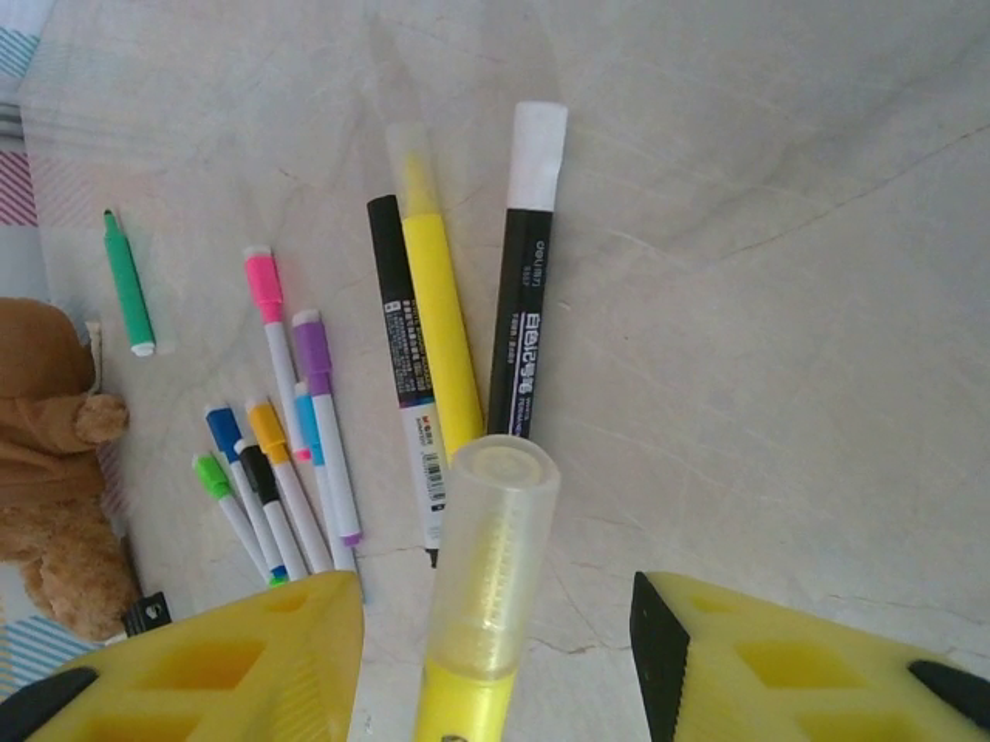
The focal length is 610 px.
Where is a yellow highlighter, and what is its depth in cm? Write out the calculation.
Location: (444, 339)
Edges: (414, 294), (455, 286)
Apparent span = sqrt((455 - 414)^2 + (294 - 286)^2) = 42 px
True span: about 1.5 cm
Depth = focal length * true span / apparent span = 610 * 1.5 / 42 = 21.8 cm
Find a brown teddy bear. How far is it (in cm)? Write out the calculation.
Location: (56, 534)
Edges: (53, 308), (72, 630)
Apparent span = sqrt((72 - 53)^2 + (630 - 308)^2) = 323 px
True span: about 28.1 cm
Depth = focal length * true span / apparent span = 610 * 28.1 / 323 = 53.1 cm
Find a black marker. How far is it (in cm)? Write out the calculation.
Location: (542, 122)
Edges: (501, 266), (546, 270)
Apparent span = sqrt((546 - 501)^2 + (270 - 266)^2) = 45 px
True span: about 1.4 cm
Depth = focal length * true span / apparent span = 610 * 1.4 / 45 = 19.0 cm
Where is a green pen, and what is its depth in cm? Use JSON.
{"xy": [118, 248], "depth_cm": 45.6}
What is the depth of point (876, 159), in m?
0.134
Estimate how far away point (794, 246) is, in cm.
14.8
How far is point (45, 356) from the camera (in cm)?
51.9
